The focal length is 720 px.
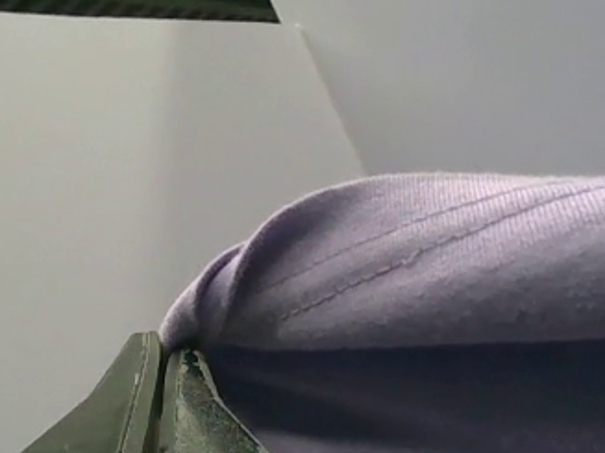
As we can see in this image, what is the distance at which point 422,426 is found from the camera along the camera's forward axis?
0.13m

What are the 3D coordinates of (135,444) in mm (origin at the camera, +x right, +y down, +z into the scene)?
(-21, 27, 87)

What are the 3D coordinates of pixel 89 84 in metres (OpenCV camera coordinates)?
(-0.236, -0.158, 0.779)

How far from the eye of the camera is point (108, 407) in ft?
0.33

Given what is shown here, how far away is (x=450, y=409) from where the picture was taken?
13.1cm

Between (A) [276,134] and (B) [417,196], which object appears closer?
(B) [417,196]

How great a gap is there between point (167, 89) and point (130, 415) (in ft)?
2.66

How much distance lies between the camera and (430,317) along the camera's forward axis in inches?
4.65

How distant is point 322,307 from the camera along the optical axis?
0.420ft

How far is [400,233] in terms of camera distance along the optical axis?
0.407 ft

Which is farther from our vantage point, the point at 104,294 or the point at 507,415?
the point at 104,294

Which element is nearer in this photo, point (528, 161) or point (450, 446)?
point (450, 446)

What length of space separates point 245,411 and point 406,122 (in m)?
0.96

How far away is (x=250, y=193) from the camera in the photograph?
2.968ft

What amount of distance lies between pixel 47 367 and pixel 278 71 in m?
0.61

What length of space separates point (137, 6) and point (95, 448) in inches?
164.24

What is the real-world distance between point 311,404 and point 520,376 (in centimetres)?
3.8

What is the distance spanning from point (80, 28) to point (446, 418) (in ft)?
2.54

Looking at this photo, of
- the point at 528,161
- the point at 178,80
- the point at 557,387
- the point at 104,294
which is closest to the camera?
the point at 557,387

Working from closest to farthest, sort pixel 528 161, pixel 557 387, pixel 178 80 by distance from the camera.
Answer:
pixel 557 387 → pixel 178 80 → pixel 528 161

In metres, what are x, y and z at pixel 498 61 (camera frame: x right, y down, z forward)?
(0.254, -0.216, 0.989)

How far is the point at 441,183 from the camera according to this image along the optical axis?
128 millimetres

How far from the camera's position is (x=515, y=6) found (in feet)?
3.16
